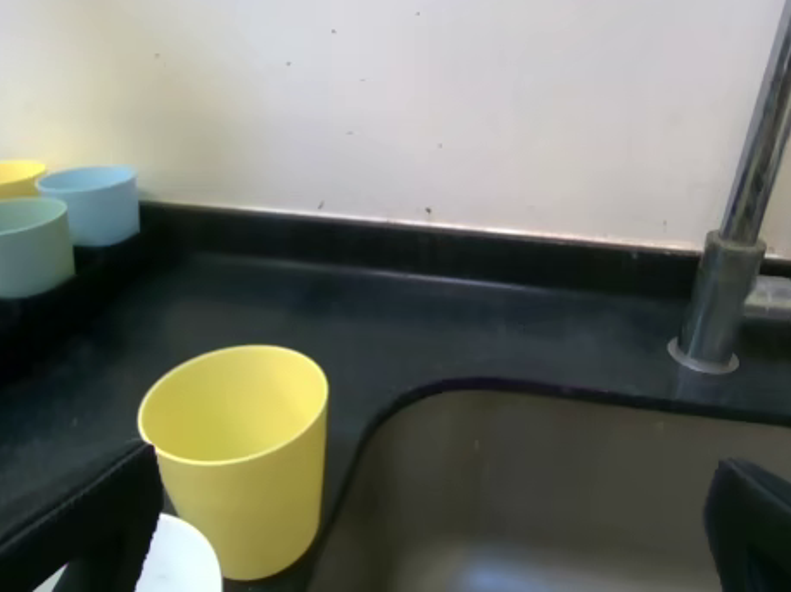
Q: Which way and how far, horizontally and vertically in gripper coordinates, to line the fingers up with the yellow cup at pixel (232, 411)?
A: It's 10.2cm to the left and 10.7cm down in the gripper's frame.
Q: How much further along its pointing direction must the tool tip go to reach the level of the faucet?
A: Roughly 25.9cm ahead of the tips.
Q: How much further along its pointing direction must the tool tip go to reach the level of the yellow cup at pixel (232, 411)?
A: Roughly 13.5cm ahead of the tips.
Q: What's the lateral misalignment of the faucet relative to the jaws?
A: Roughly 19.3cm to the right for the faucet.
